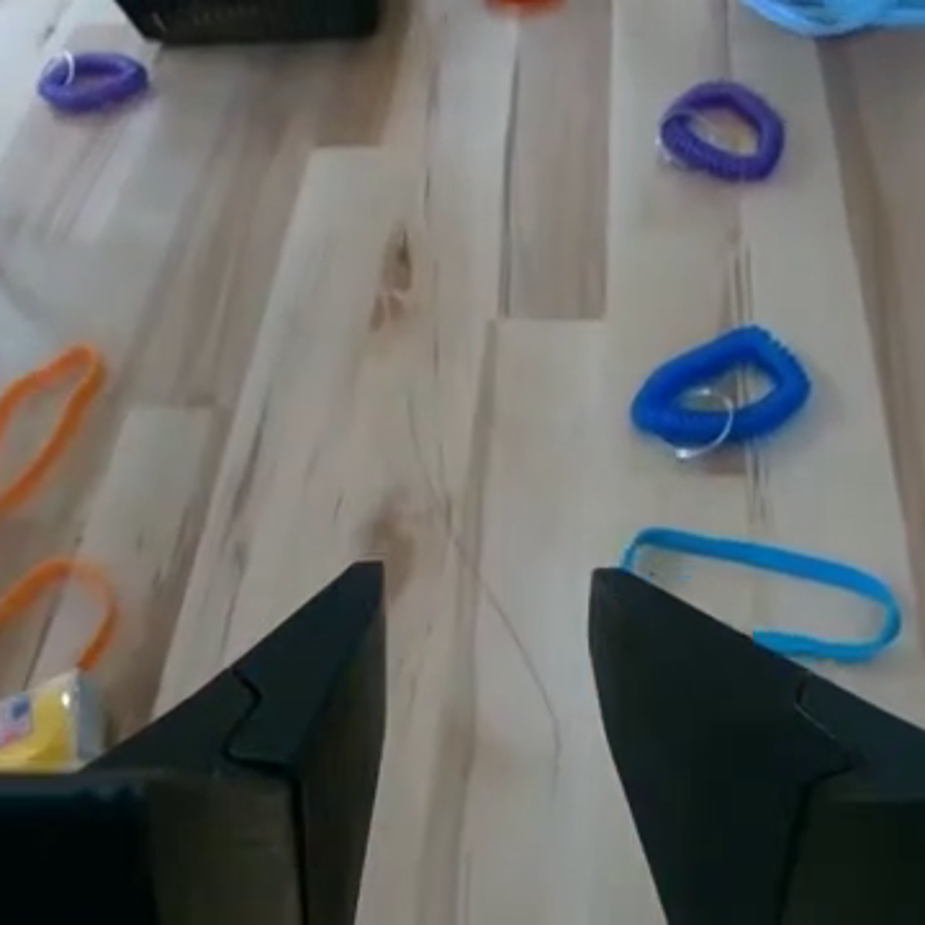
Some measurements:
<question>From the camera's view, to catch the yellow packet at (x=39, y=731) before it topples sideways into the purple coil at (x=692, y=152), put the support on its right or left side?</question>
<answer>right</answer>
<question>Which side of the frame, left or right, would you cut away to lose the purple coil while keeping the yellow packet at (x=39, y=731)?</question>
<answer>right</answer>
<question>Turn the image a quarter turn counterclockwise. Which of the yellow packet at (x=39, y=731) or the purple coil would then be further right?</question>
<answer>the yellow packet</answer>
